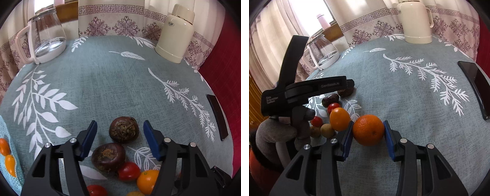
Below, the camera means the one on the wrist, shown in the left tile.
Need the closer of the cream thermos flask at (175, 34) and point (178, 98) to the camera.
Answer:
Point (178, 98).
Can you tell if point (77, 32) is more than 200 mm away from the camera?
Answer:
Yep.
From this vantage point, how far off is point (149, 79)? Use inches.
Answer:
8.1 in.
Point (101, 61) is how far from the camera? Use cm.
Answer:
About 22.9 cm.
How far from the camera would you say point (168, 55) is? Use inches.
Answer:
The camera is 11.4 in from point (168, 55).
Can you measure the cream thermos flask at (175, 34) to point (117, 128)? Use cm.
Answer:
About 34.3 cm apart.
